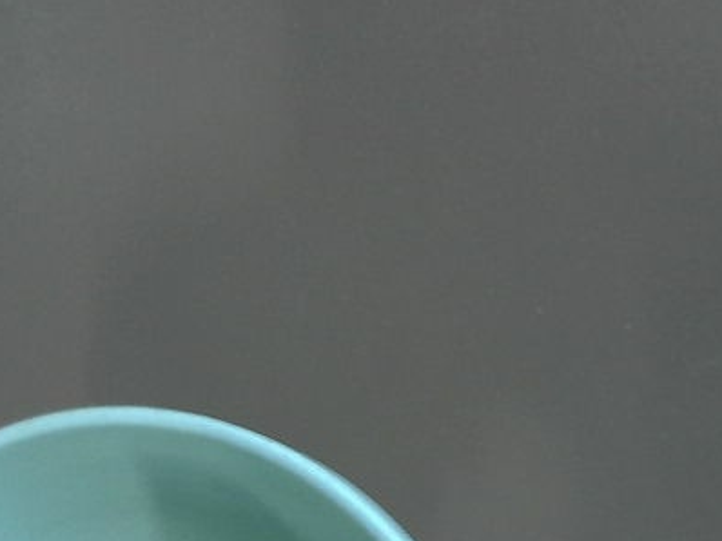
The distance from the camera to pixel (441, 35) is 0.29 m.
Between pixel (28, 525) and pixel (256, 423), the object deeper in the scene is pixel (256, 423).
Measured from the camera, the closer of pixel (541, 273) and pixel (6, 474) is pixel (6, 474).
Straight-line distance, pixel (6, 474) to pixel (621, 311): 0.17 m.
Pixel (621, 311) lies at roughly 0.26 m from the camera.
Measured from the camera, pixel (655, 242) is 0.25 m away.
